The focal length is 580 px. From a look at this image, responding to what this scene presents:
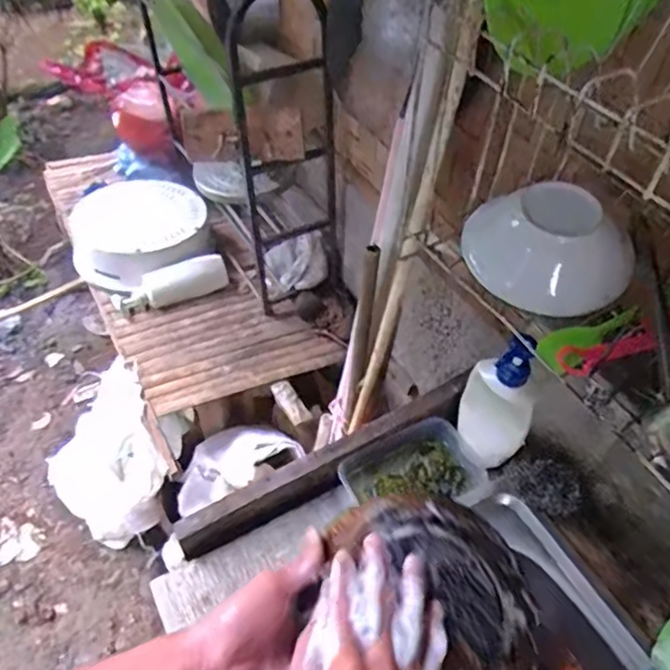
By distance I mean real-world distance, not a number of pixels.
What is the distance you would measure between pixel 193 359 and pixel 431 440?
574 mm

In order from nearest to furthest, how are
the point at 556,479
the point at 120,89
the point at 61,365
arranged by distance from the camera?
the point at 556,479, the point at 120,89, the point at 61,365

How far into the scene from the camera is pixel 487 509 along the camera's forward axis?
765 mm

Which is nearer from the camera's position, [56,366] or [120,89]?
[120,89]

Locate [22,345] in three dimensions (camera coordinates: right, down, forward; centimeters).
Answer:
(-114.6, 3.8, 214.0)

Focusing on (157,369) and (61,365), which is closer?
(157,369)

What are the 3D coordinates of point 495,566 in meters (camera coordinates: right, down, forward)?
(0.129, 0.185, 0.466)

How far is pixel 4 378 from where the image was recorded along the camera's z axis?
2.015 metres

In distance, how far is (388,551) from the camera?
0.447 meters

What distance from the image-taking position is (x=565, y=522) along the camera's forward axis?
741 mm

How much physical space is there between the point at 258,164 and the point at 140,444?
71.6 cm

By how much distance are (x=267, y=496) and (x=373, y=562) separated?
314mm

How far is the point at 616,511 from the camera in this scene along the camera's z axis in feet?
2.381

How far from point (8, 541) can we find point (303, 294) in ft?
3.473

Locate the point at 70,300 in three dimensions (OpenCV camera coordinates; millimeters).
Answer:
(-947, -125, 2090)

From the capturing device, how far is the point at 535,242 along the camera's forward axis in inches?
22.98

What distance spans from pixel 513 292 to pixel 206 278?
842 mm

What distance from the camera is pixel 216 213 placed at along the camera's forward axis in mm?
1461

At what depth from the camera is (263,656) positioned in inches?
16.28

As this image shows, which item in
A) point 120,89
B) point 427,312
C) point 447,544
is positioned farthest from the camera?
point 120,89

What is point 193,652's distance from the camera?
396 millimetres

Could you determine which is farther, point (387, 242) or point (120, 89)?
point (120, 89)

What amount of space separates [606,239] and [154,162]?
4.133 ft
